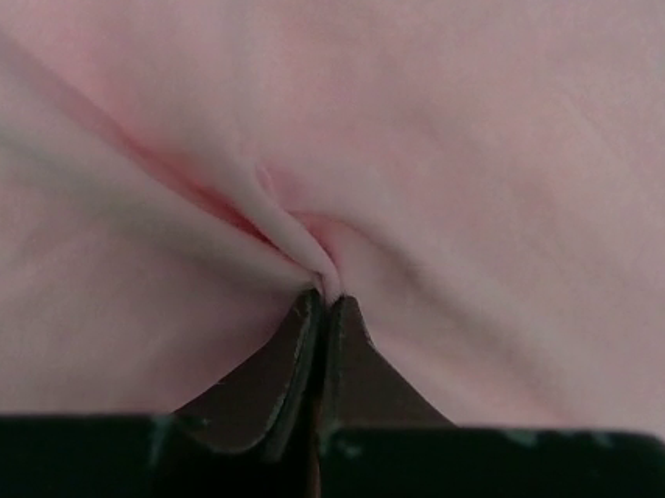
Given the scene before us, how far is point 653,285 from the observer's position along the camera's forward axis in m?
0.18

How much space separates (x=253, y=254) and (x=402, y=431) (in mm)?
114

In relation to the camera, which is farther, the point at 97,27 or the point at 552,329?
the point at 552,329

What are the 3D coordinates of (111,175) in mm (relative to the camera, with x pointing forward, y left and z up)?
(132, 47, 16)

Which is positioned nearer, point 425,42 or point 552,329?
point 425,42

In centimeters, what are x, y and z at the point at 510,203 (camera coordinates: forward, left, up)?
(16.4, -4.8, 1.2)

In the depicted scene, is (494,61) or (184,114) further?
(494,61)

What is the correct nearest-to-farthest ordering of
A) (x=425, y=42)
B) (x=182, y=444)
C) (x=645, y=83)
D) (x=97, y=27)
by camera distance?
(x=182, y=444), (x=97, y=27), (x=425, y=42), (x=645, y=83)

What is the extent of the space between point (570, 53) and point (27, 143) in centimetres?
13.5

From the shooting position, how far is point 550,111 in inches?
6.41

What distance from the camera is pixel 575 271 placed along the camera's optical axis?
0.17 metres

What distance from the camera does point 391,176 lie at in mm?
153

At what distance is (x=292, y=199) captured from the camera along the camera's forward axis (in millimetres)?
146

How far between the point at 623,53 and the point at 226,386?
144mm

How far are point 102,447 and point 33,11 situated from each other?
0.12m

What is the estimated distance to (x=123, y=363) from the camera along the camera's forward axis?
142mm

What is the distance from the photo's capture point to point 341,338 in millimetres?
111

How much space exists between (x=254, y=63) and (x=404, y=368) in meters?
0.09

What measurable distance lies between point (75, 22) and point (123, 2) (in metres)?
0.01

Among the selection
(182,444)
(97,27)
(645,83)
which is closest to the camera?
(182,444)

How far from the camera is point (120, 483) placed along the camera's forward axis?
0.104ft

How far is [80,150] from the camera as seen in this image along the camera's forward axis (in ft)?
0.42

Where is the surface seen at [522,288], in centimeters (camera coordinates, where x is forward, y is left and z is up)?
(16.9, -5.3, -1.1)
